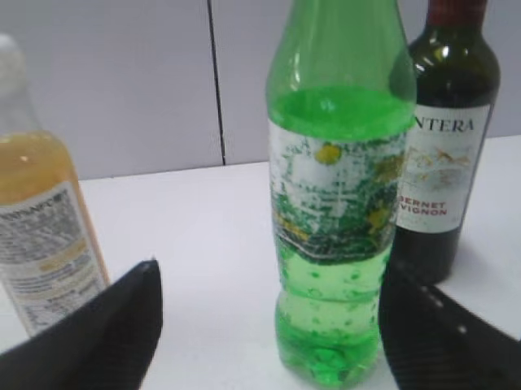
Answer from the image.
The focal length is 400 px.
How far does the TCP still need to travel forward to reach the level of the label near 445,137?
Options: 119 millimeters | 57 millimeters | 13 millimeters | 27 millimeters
119 millimeters

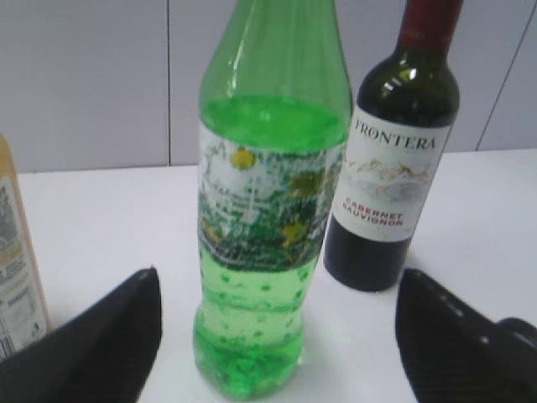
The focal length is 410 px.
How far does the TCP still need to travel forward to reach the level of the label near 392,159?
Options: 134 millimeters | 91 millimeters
134 millimeters

